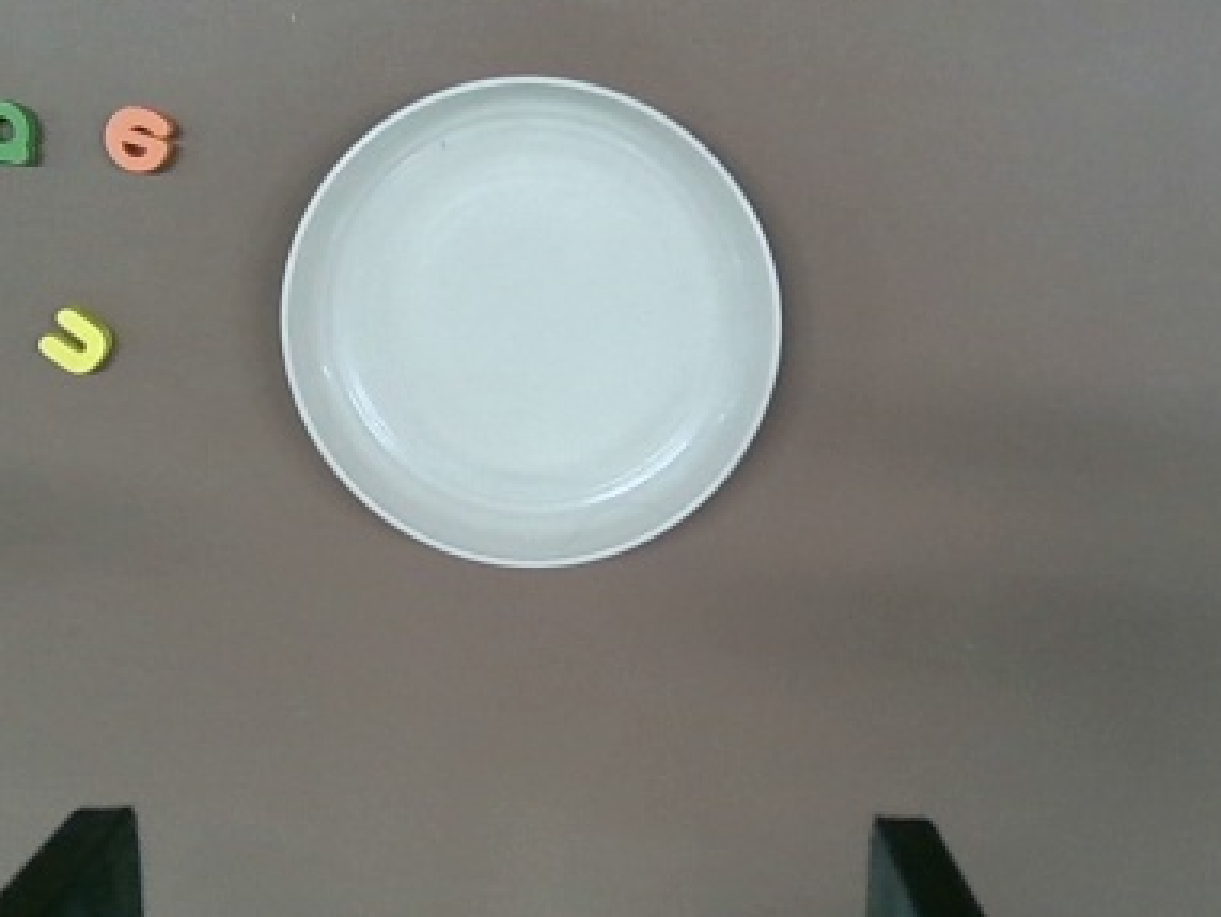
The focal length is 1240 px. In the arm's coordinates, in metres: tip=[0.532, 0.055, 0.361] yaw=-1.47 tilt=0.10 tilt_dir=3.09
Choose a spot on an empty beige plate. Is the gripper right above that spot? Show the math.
Empty beige plate: pixel (530, 319)
Where the gripper would land: (576, 348)
Error right in the picture ≈ -0.020 m
Error up in the picture ≈ 0.013 m
Picture right, in the arm's axes = (cos(yaw), sin(yaw)) = (cos(-1.47), sin(-1.47)) = (0.101, -0.995)
Picture up, in the arm's axes = (-sin(yaw), cos(yaw)) = (0.995, 0.101)
Move = error right · picture right + error up · picture up = -0.020 · (0.101, -0.995) + 0.013 · (0.995, 0.101) = (0.011, 0.021) m
Goal = tip + move = (0.532, 0.055) + (0.011, 0.021) = (0.543, 0.076) m
Distance to move = √(0.011² + 0.021²) = 0.024 m
Lined up (within 0.02 m)? 0.024 ≥ 0.02, so no
